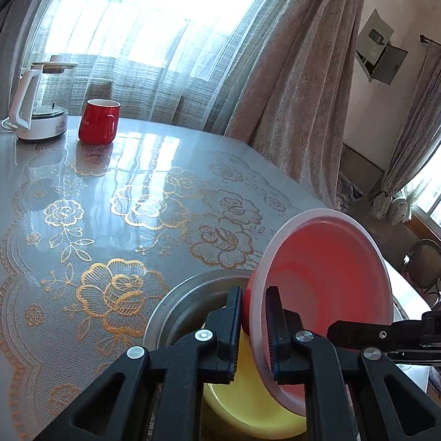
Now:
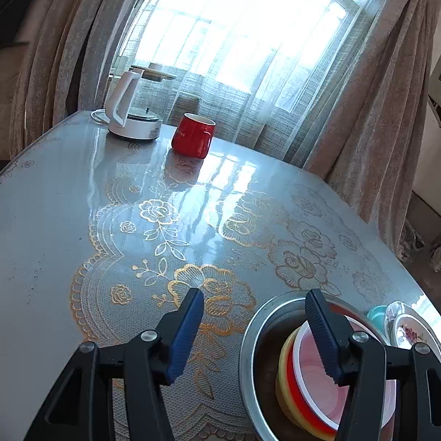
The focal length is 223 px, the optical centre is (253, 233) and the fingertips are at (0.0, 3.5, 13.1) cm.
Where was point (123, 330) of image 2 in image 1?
[44, 353]
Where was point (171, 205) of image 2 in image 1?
[76, 202]
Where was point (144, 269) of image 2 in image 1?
[52, 281]
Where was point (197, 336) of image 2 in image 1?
[113, 343]
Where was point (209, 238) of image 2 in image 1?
[115, 229]
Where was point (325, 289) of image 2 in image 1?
[251, 260]
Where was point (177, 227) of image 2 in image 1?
[81, 225]
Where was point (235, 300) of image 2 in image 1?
[147, 293]
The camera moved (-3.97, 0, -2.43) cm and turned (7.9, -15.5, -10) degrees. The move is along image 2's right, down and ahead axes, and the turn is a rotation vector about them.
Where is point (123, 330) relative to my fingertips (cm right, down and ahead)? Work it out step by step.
In image 1: (44, 353)
Lens distortion: too large to triangulate
Depth ≈ 14.3 cm
Right of the camera ≈ -10.4 cm
Down from the camera ≈ 7.7 cm
Offset = (right, down, depth) − fingertips = (-10.4, 7.7, 14.3) − (0.0, 3.5, 13.1) = (-10.4, 4.2, 1.2) cm
Would closing now pinch that exact spot? no
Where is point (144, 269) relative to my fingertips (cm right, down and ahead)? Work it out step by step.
In image 1: (52, 281)
Lens distortion: too large to triangulate
Depth ≈ 20.1 cm
Right of the camera ≈ -10.9 cm
Down from the camera ≈ 3.6 cm
Offset = (right, down, depth) − fingertips = (-10.9, 3.6, 20.1) − (0.0, 3.5, 13.1) = (-10.9, 0.1, 7.0) cm
Would closing now pinch that exact spot? no
